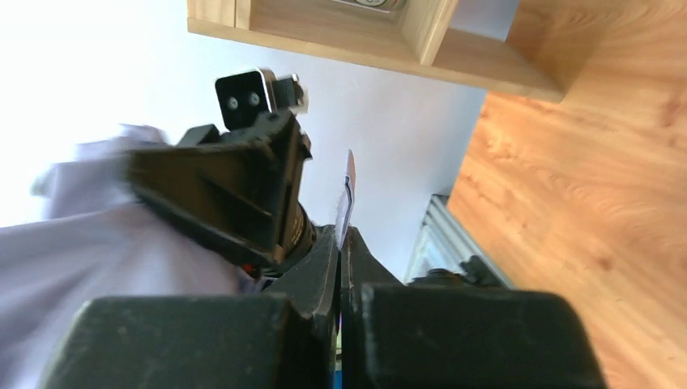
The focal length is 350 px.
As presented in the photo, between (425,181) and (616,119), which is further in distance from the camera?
(425,181)

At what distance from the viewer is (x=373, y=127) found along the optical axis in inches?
27.58

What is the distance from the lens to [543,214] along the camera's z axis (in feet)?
1.582

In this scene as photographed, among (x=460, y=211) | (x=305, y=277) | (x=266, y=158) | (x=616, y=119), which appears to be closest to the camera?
(x=305, y=277)

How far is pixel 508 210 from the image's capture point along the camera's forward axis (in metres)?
0.551

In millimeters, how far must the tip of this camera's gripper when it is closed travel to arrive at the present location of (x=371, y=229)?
672

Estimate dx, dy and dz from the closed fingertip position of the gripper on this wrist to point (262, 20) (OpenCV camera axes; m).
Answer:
(-0.086, -0.220, 0.258)

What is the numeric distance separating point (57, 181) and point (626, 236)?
1.566 ft

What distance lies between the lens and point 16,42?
53.3cm

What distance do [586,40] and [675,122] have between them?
0.167m

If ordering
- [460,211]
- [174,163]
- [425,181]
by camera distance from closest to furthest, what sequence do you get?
[174,163], [460,211], [425,181]

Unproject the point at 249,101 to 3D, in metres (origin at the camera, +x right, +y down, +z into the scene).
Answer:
(-0.069, -0.069, 0.263)

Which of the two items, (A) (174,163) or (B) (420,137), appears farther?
(B) (420,137)

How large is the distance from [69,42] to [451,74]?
0.587 meters

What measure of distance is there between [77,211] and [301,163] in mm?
126

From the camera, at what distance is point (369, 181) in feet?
2.472

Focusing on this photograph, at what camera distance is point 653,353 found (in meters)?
0.333

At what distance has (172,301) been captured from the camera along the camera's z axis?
3.5 cm

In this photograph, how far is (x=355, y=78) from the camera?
0.650 metres

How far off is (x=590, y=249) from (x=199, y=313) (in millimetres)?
487

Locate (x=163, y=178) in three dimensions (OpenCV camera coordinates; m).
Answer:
(-0.066, -0.005, 0.129)

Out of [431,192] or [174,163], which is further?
[431,192]

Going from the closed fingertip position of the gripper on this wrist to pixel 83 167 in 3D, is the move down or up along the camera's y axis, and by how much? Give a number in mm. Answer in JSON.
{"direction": "up", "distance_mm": 27}

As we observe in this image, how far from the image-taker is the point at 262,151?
189mm

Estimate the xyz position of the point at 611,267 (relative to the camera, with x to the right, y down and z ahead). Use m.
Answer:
(0.300, 0.082, 0.380)

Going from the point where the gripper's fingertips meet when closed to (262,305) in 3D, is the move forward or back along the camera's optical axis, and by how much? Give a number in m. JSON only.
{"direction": "back", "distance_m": 0.115}

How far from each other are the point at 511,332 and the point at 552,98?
536 millimetres
